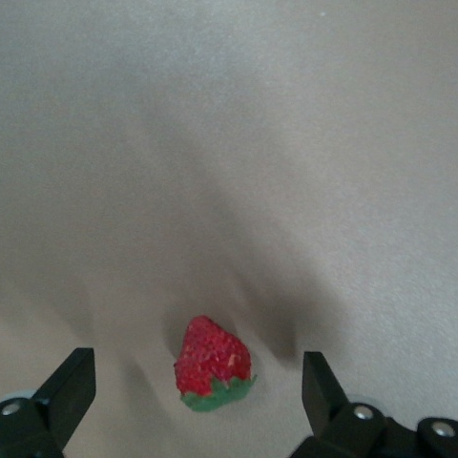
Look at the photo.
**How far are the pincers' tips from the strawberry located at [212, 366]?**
27 millimetres

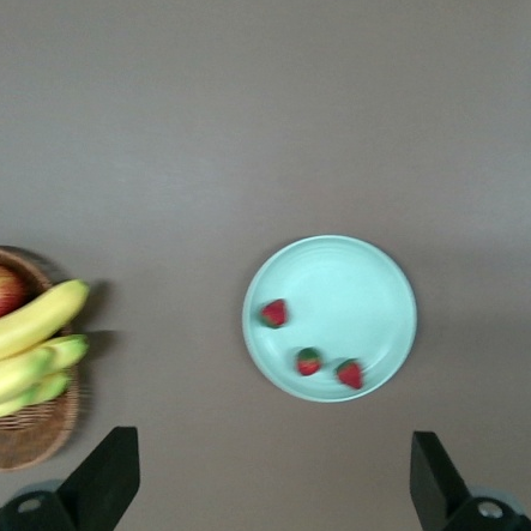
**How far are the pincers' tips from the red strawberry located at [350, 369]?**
392 millimetres

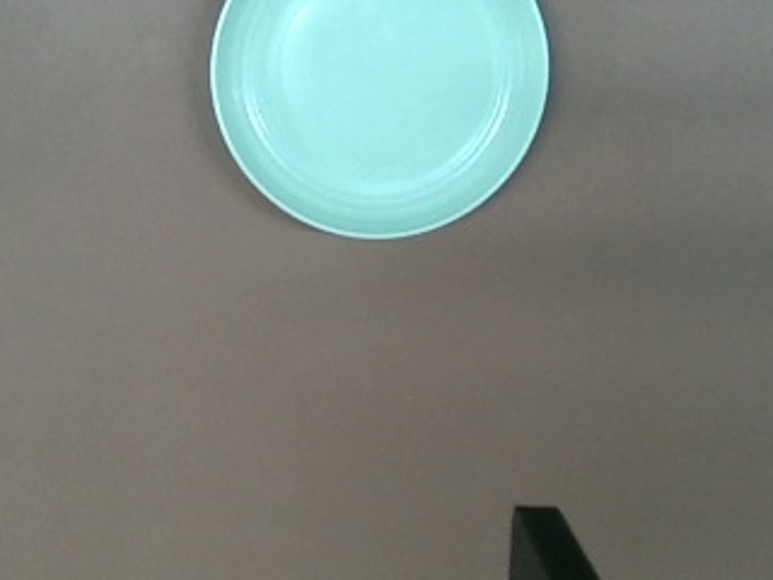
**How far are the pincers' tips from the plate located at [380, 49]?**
441 millimetres

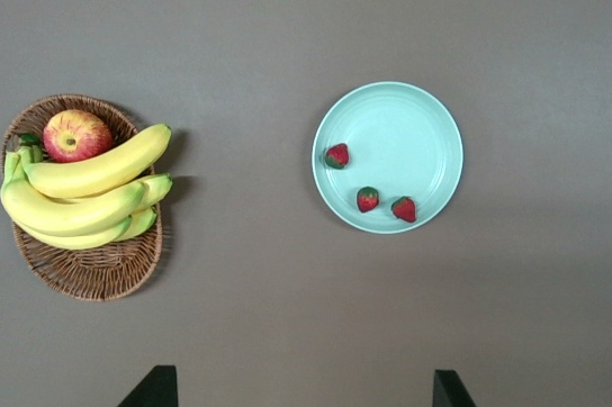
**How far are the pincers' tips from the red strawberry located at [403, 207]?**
441 millimetres

